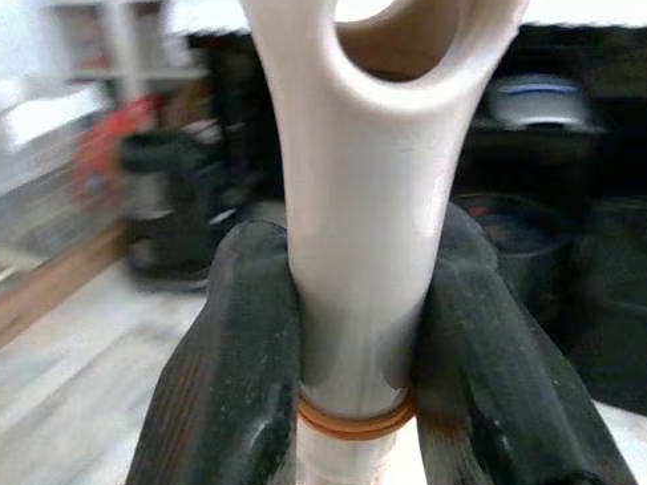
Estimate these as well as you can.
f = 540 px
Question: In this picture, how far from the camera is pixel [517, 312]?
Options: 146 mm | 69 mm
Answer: 69 mm

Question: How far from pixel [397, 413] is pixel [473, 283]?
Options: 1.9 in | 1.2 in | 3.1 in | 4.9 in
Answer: 1.2 in

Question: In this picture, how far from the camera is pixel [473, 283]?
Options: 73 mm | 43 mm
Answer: 73 mm

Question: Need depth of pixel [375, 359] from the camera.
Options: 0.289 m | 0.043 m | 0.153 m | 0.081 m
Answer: 0.081 m

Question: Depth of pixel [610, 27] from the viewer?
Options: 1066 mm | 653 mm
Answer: 1066 mm

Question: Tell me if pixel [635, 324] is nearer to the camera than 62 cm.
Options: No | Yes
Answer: No

